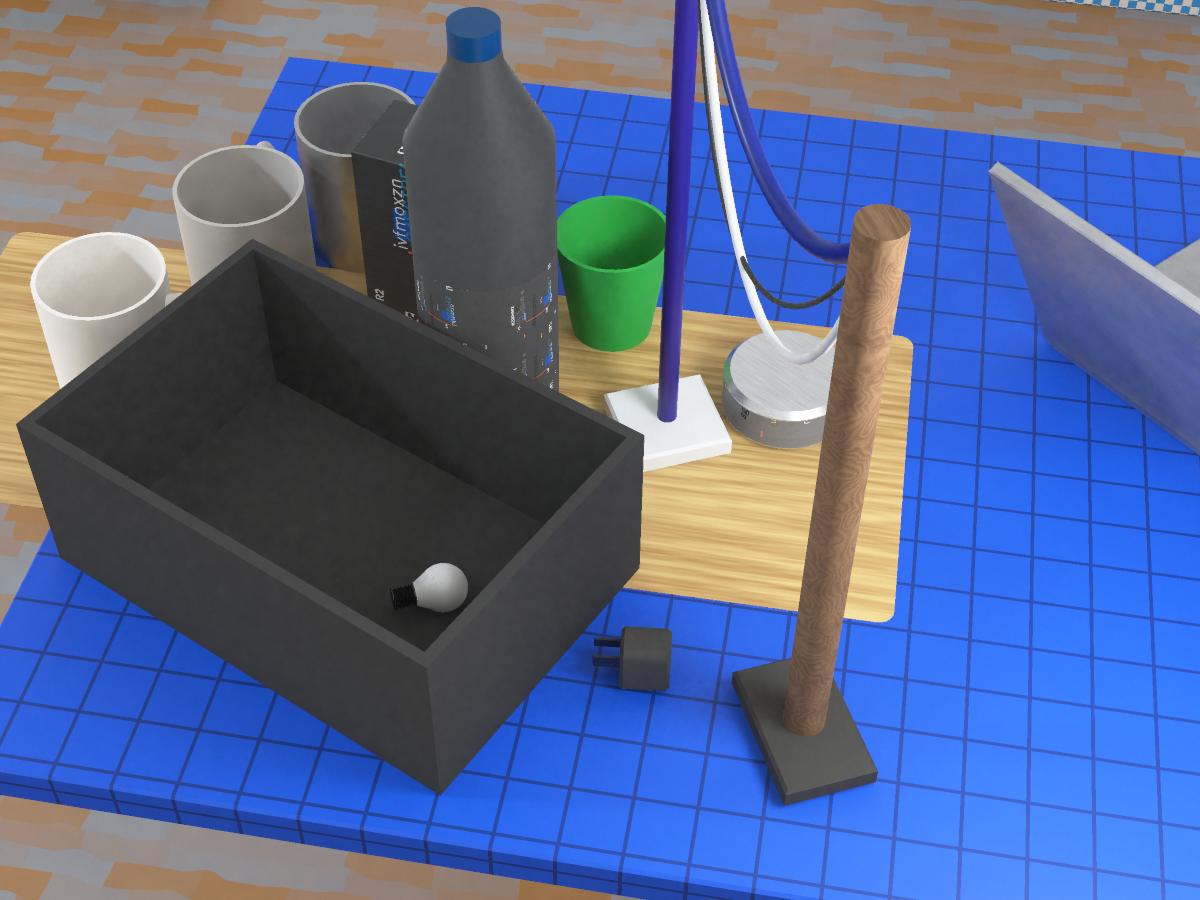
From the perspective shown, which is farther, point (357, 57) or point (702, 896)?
point (357, 57)

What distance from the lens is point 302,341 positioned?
1.171m

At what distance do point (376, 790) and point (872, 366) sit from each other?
393 mm

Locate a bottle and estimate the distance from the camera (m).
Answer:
(485, 205), 1.012 m

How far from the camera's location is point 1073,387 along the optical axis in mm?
1229

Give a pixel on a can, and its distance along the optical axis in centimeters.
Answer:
(777, 391), 117.4 centimeters

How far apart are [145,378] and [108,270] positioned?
0.137 metres

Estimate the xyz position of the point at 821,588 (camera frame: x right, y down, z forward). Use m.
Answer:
(0.113, 0.071, 0.918)

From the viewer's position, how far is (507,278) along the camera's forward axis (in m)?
1.055

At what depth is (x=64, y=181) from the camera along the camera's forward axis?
9.124 ft

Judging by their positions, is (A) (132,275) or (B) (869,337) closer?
(B) (869,337)

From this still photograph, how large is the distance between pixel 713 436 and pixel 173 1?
7.372 ft

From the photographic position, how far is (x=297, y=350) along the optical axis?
1182mm

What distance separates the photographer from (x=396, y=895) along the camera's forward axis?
1.948m

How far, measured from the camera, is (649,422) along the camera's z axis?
1182 mm

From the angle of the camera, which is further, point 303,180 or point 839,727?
point 303,180

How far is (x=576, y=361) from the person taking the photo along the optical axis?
1.242m

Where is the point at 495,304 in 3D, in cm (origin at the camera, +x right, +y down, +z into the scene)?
(-6.2, -8.6, 106.7)

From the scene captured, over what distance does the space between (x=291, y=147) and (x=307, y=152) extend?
17.0 centimetres
